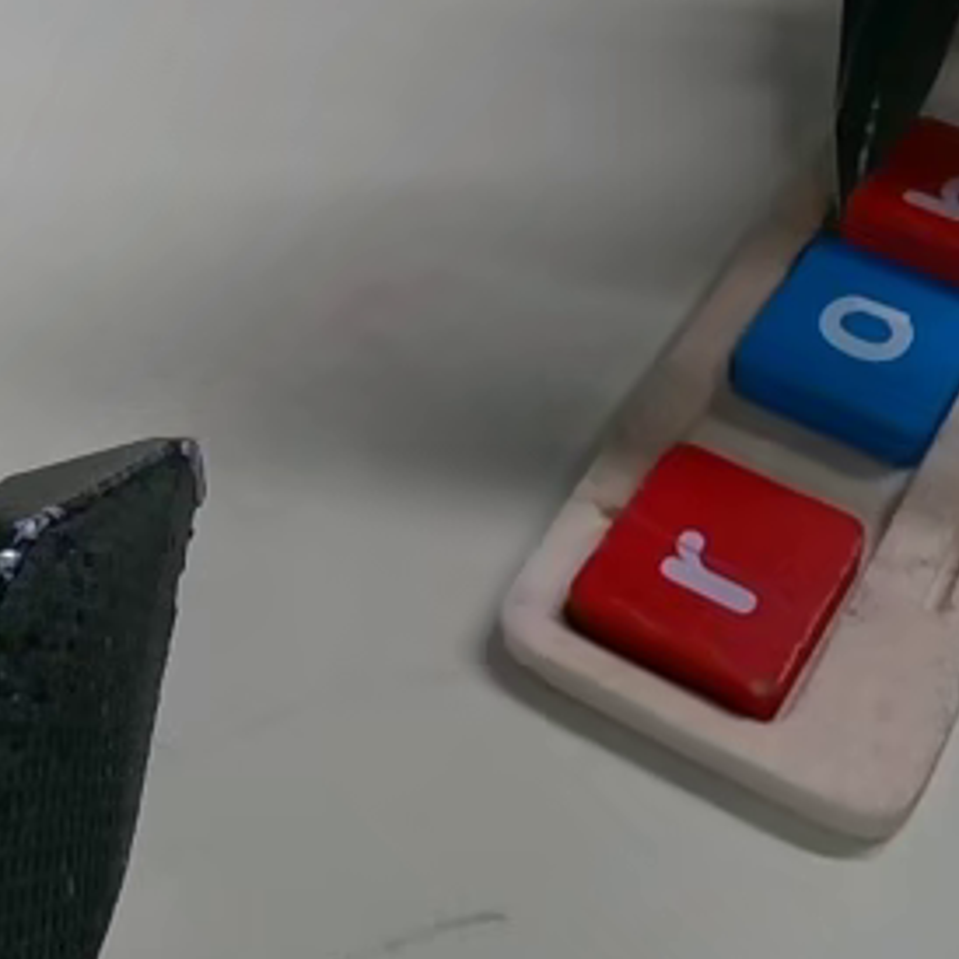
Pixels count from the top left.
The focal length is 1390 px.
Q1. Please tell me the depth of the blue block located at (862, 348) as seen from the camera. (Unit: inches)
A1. 8.7

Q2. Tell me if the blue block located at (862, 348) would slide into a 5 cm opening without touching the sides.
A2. yes

